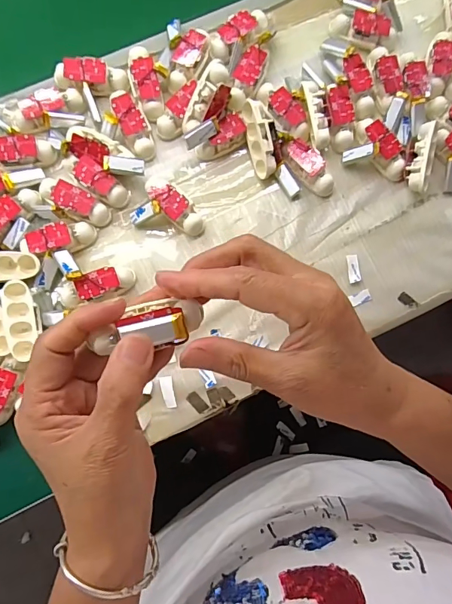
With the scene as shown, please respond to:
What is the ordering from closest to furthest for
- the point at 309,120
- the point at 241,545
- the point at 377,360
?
the point at 377,360
the point at 241,545
the point at 309,120

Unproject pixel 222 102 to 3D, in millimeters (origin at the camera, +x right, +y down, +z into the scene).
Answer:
(-2, -172, 383)

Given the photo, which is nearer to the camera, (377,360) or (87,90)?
(377,360)

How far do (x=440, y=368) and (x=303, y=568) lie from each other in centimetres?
102.1

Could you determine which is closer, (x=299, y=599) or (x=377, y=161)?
(x=299, y=599)

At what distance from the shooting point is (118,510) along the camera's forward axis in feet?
0.717

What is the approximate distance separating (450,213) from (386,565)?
0.312m

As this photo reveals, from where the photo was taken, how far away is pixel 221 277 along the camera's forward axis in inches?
8.59

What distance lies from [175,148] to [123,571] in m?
0.338

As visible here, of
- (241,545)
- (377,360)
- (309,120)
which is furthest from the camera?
(309,120)

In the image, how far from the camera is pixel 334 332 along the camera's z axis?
0.215 metres

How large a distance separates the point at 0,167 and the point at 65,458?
0.285m

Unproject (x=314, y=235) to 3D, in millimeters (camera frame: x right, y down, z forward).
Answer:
(82, -60, 392)

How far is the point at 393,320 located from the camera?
380mm

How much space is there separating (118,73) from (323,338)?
0.323 meters

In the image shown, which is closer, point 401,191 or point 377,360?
point 377,360

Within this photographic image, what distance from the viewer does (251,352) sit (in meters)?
0.222

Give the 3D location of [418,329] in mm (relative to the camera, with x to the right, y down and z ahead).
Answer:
(525, 77, 1128)

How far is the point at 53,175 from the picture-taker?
0.398 meters

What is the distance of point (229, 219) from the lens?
15.52 inches

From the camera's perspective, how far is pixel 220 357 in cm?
21.9

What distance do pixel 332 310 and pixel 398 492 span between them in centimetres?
28.5

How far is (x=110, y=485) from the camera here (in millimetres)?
211
